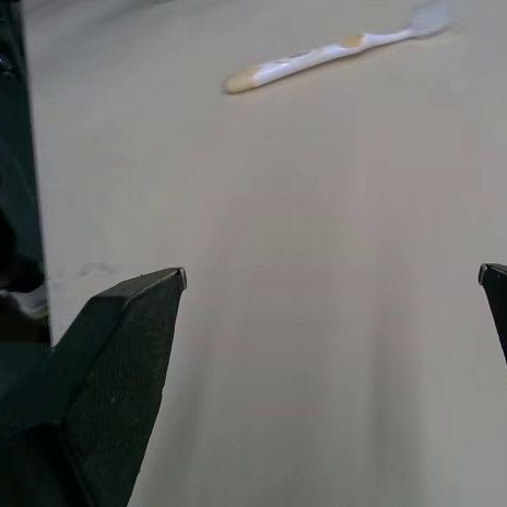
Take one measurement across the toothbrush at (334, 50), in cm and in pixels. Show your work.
Physical size ≈ 18.3 cm
Endpoints: (224, 87), (449, 12)
Apparent size = sqrt((449 - 224)^2 + (87 - 12)^2) = 237 px
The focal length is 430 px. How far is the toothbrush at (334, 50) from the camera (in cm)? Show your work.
Distance from the camera = focal length * physical size / apparent size = 430 * 18.3 / 237 = 33.2 cm
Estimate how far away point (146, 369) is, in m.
0.079
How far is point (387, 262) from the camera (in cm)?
20.7
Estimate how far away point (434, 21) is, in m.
0.326
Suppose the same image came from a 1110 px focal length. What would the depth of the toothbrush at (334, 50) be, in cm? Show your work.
Distance from the camera = focal length * physical size / apparent size = 1110 * 18.3 / 237 = 85.7 cm
